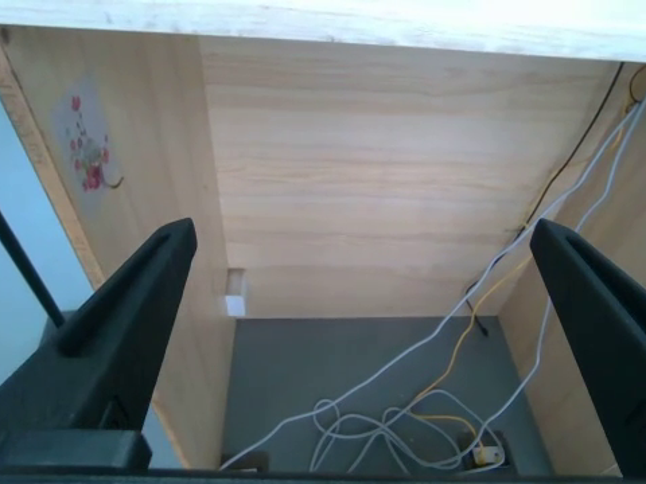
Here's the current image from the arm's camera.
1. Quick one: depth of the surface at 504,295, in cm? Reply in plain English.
Along the camera's viewing axis, the surface at 504,295 is 117.4cm out.
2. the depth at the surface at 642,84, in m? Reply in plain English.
The depth of the surface at 642,84 is 0.754m.
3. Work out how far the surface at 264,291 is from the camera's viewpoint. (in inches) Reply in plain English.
Seen from the camera, the surface at 264,291 lies at a depth of 43.6in.
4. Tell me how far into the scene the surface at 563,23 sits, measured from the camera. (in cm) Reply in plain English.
In this image, the depth of the surface at 563,23 is roughly 21.1cm.
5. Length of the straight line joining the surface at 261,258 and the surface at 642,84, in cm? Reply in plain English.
distance from the surface at 261,258 to the surface at 642,84 is roughly 78.4cm
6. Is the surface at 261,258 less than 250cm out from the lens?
Yes.
